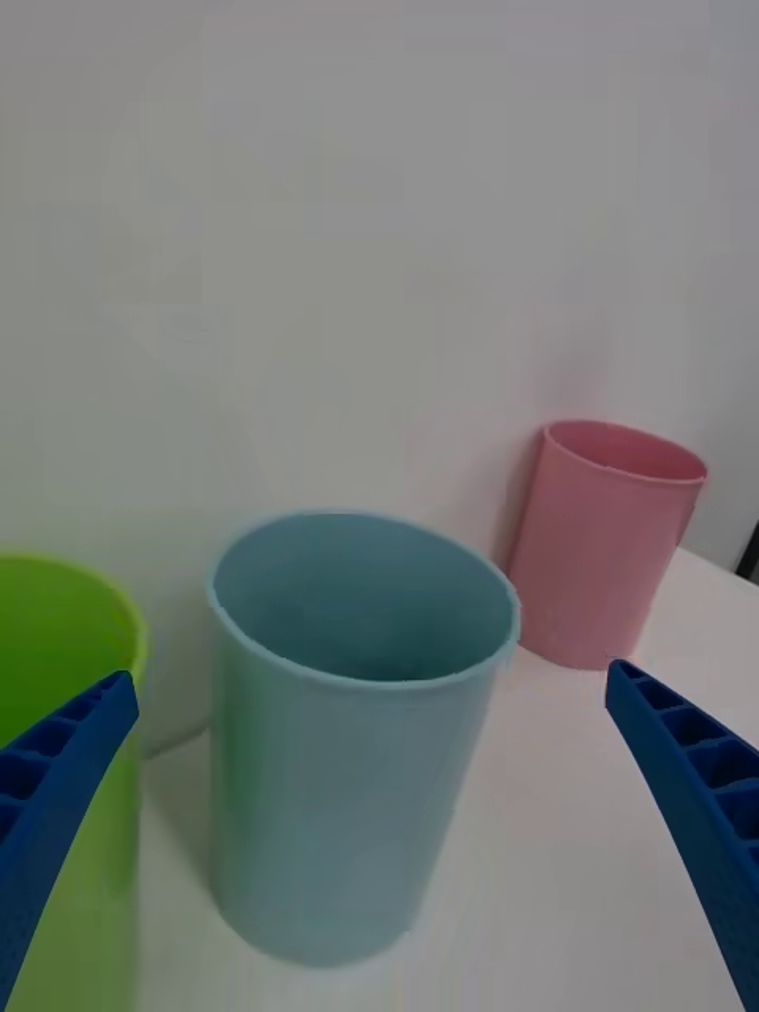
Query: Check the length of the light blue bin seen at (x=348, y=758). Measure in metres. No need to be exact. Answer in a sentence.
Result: That's around 0.27 m.
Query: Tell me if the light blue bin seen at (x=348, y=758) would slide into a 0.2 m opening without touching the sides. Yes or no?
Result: Yes.
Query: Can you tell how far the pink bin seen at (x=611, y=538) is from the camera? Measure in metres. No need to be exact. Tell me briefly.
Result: Somewhere near 0.58 m.
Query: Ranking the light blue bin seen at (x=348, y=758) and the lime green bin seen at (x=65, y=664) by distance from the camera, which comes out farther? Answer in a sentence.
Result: The lime green bin is more distant.
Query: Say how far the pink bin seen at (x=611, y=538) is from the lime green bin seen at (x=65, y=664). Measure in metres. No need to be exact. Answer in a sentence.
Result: I'd say 0.47 m.
